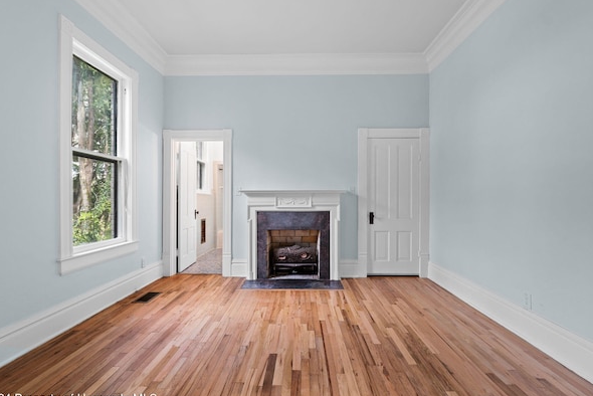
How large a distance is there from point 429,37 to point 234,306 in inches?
158

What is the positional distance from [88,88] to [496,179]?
4.03m

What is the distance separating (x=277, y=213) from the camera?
4.68 m

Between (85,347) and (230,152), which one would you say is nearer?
(85,347)

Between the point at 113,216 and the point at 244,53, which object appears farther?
the point at 244,53

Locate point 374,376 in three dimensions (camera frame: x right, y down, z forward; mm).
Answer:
(490, 1124, 2092)

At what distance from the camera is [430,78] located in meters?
4.82

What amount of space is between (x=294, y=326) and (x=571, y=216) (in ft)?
7.37

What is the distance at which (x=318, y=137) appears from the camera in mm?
4864

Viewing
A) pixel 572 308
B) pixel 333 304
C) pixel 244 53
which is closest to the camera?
pixel 572 308

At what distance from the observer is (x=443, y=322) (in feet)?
10.0

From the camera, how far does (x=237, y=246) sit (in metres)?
4.87

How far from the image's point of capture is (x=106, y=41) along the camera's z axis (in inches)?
137

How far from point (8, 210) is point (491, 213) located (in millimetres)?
3974

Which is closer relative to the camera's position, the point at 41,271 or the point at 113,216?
the point at 41,271

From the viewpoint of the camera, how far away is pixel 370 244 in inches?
191

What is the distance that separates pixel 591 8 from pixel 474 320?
253 centimetres

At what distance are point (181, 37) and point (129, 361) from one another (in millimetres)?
3749

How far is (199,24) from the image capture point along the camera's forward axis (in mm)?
3949

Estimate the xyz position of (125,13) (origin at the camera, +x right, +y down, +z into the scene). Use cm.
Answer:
(-185, -199, 365)

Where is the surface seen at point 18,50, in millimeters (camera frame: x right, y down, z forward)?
(-1951, -1033, 2363)

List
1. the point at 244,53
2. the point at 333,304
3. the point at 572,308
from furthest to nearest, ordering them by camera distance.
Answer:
the point at 244,53
the point at 333,304
the point at 572,308

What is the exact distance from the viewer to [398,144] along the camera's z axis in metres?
4.87
